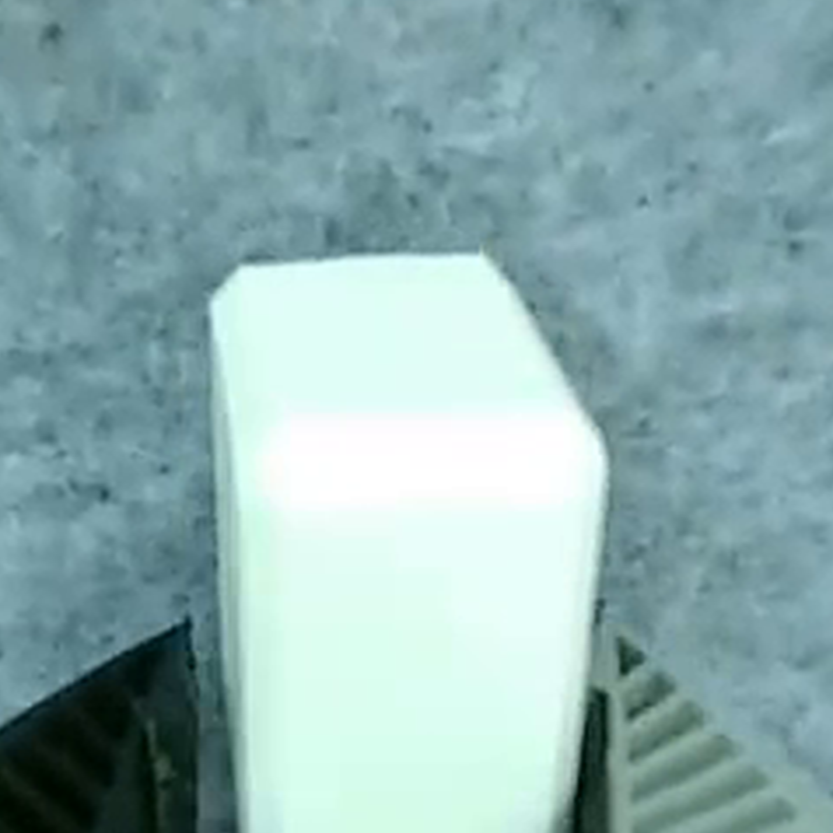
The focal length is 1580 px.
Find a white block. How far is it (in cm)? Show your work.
Location: (411, 470)
Opposite edges: (227, 660), (587, 645)
Size in pixels = sqrt((587 - 227)^2 + (660 - 645)^2) = 360 px
Physical size: about 2.3 cm
Depth = focal length * physical size / size in pixels = 1580 * 2.3 / 360 = 10.1 cm
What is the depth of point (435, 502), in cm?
9.3
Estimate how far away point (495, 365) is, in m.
0.096
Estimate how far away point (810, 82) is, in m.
0.108
